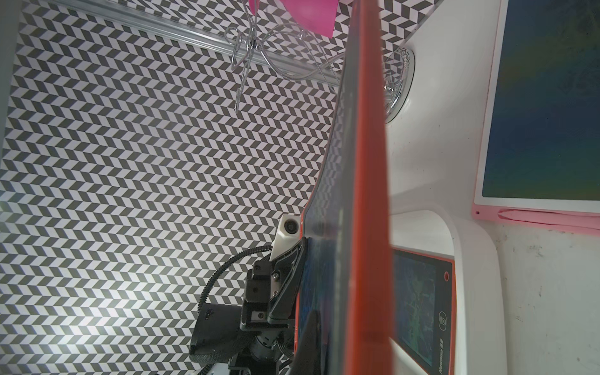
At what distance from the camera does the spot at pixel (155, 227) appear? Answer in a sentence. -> The spot at pixel (155, 227) lies at roughly 63.5 cm from the camera.
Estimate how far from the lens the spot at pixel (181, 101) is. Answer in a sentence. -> The spot at pixel (181, 101) sits 63.3 cm from the camera.
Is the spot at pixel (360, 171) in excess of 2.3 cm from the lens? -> Yes.
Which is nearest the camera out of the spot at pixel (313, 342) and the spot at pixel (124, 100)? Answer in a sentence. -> From the camera's viewpoint, the closer of the spot at pixel (313, 342) and the spot at pixel (124, 100) is the spot at pixel (313, 342).
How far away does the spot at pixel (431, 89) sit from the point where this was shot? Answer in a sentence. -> The distance from the camera to the spot at pixel (431, 89) comes out to 34.4 cm.
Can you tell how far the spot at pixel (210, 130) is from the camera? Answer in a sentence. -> The depth at the spot at pixel (210, 130) is 65.2 cm.
